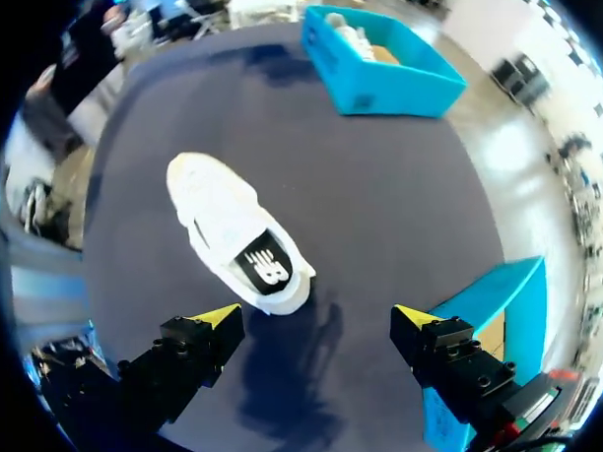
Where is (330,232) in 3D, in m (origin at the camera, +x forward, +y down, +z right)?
(0.315, 0.010, 0.044)

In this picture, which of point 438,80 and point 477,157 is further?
point 477,157

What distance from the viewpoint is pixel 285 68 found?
1.339ft

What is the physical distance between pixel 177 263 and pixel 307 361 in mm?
254

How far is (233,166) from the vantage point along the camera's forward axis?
1.090ft

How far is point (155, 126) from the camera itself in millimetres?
348

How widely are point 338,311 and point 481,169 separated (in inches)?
20.48

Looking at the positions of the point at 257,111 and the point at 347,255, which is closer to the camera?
the point at 347,255

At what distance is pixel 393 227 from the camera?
12.77 inches

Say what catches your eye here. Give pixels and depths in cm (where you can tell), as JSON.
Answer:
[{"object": "sneaker", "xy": [231, 233], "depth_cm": 21.1}, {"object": "teal box", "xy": [492, 306]}]

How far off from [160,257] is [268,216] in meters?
0.215

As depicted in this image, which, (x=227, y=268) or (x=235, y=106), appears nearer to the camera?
(x=227, y=268)

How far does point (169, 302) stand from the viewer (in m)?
0.271

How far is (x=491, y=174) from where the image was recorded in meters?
0.388

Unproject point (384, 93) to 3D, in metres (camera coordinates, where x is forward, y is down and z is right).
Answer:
(0.315, -0.258, 0.153)

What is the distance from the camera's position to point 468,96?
482 millimetres

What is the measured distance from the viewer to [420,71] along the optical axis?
0.254 m

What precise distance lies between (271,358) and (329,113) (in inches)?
17.79
